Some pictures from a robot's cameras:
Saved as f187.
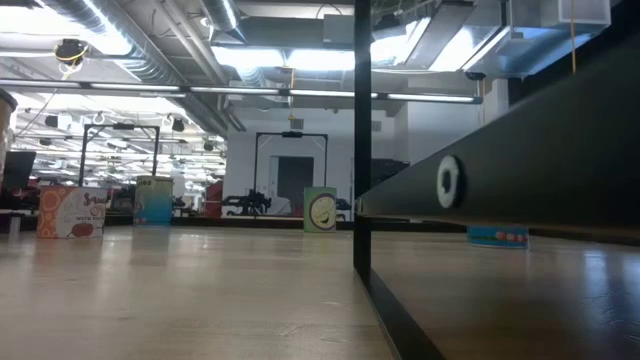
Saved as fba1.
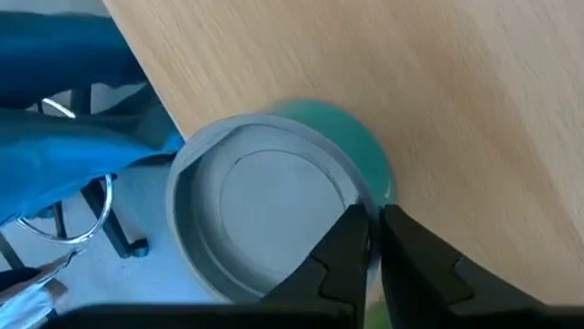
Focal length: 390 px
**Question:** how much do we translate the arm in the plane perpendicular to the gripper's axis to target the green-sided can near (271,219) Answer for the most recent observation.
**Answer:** left by 3.2cm, down by 0.6cm

